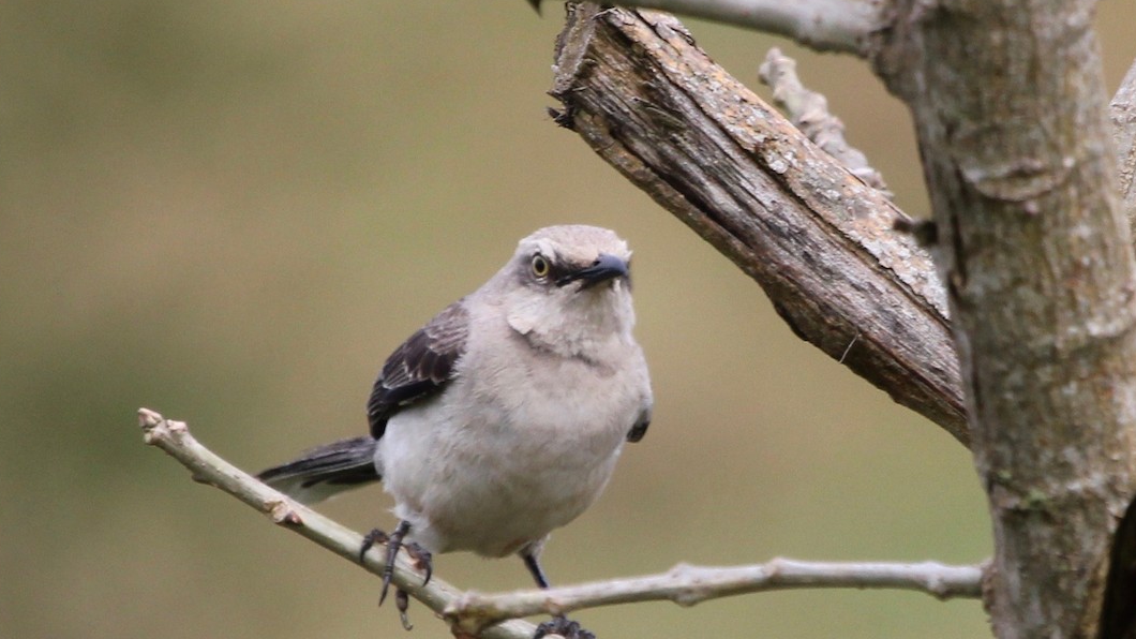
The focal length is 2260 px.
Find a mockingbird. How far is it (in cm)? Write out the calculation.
Location: (503, 415)
Endpoints: (383, 600), (626, 246)
Apparent size = √((626 - 383)² + (600 - 246)²) = 429 px
Actual size ≈ 11.0 cm
Distance = focal length · actual size / apparent size = 2260 · 11.0 / 429 = 57.9 cm
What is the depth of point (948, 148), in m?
0.32
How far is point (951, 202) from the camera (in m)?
0.32
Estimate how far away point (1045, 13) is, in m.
0.31
